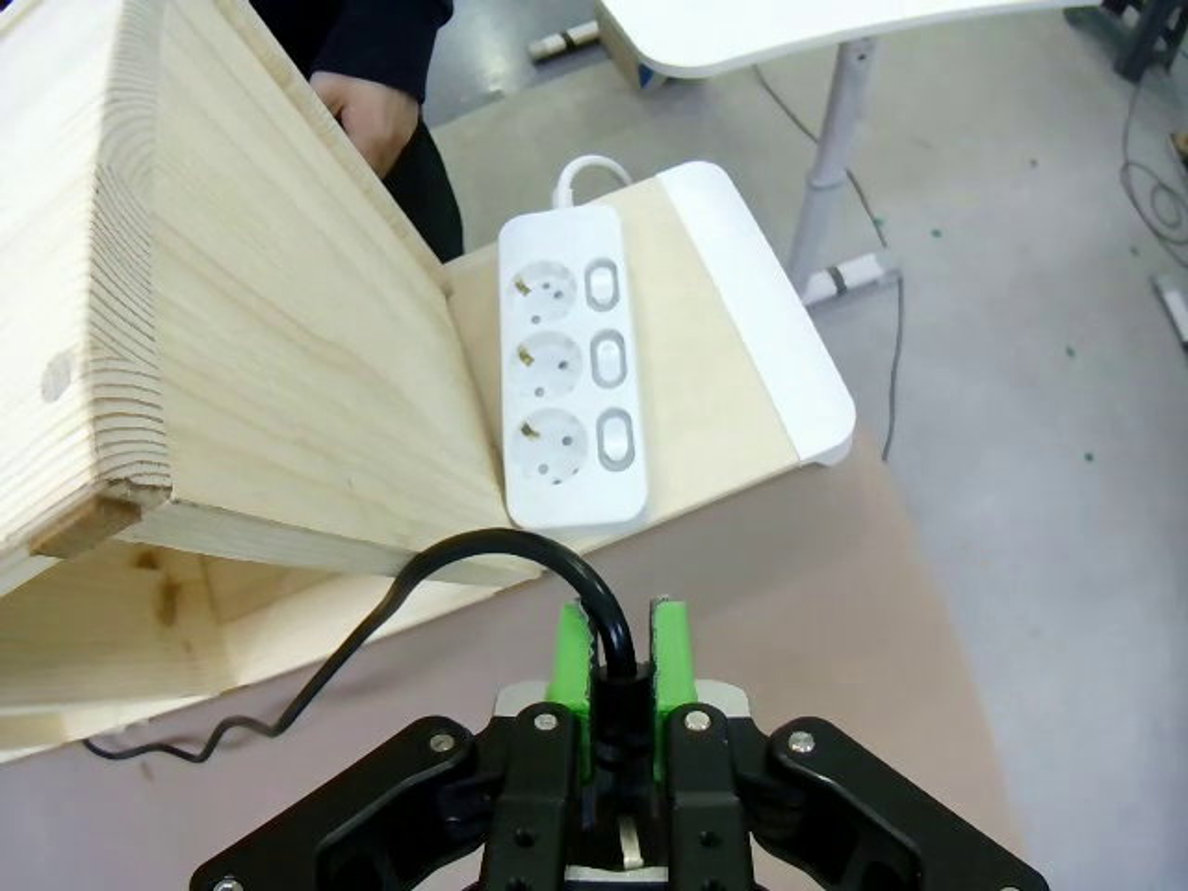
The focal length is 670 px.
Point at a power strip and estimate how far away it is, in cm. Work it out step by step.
Location: (576, 459)
Edge pixels: (503, 375), (636, 364)
Size in pixels = √((636 − 503)² + (375 − 364)²) = 133 px
True size ≈ 7.0 cm
Distance = focal length × true size ÷ size in pixels = 670 × 7.0 ÷ 133 = 35.3 cm
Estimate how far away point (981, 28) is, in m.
1.50
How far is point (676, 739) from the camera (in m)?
0.10
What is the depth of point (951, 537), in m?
1.25
